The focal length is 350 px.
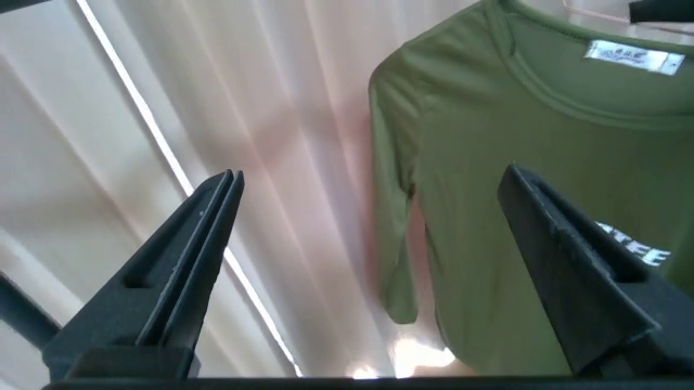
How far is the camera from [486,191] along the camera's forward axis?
0.434m

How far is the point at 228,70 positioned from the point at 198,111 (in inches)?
2.70

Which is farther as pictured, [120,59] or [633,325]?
[120,59]

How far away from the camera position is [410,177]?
0.489m

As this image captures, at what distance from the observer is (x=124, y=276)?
0.320ft

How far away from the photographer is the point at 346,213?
0.670 meters

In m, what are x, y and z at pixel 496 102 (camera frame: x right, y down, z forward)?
(0.159, -0.097, 0.364)

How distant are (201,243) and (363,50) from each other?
495 mm

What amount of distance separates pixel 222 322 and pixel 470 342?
48.4 centimetres

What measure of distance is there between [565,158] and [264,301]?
0.565 m

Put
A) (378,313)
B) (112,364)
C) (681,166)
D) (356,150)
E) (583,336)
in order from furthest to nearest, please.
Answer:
1. (378,313)
2. (356,150)
3. (681,166)
4. (583,336)
5. (112,364)

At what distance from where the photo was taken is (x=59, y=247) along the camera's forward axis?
488mm

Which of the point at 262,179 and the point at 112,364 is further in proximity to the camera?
the point at 262,179

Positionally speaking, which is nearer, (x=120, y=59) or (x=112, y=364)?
(x=112, y=364)

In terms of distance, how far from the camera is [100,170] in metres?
0.488

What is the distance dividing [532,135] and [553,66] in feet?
0.232

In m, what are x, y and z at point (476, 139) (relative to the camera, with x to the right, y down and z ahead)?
(0.153, -0.065, 0.404)

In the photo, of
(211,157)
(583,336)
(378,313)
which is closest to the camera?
(583,336)

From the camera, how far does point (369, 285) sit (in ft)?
2.574

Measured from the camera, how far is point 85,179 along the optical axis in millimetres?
488

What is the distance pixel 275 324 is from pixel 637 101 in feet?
2.252

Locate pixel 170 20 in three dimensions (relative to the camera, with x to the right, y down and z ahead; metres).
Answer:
(-0.210, -0.216, 0.427)

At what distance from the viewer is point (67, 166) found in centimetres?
46.8
